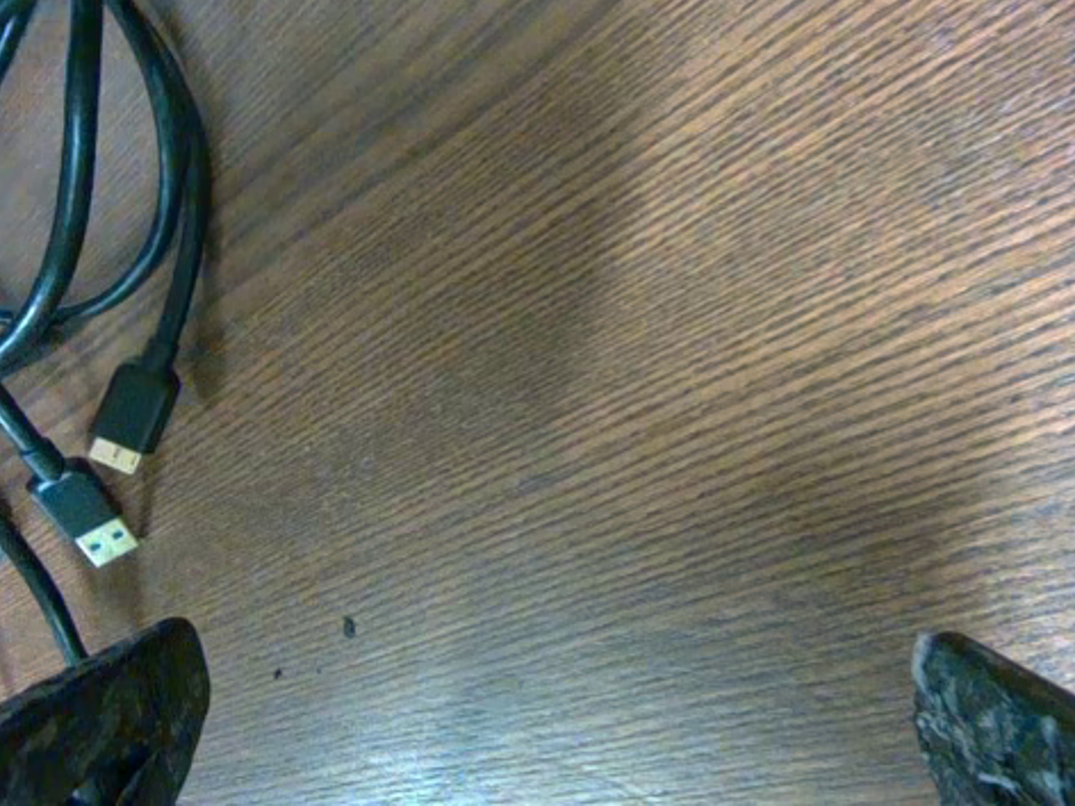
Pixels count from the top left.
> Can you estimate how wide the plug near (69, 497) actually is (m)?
About 0.015 metres
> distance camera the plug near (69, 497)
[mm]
About 208 millimetres
